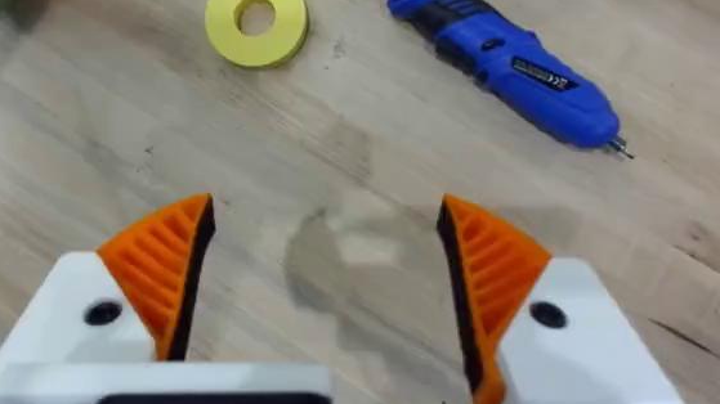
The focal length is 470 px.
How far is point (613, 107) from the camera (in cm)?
39.0
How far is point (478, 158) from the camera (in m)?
0.399
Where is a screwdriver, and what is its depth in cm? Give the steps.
Pixel: (501, 55)
Endpoints: (496, 96), (537, 39)
Span in the image = √((537 - 496)² + (96 - 39)²) = 70 px
Physical span ≈ 5.2 cm
Depth = focal length · physical span / span in the image = 470 · 5.2 / 70 = 34.9 cm
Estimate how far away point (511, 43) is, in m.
0.361
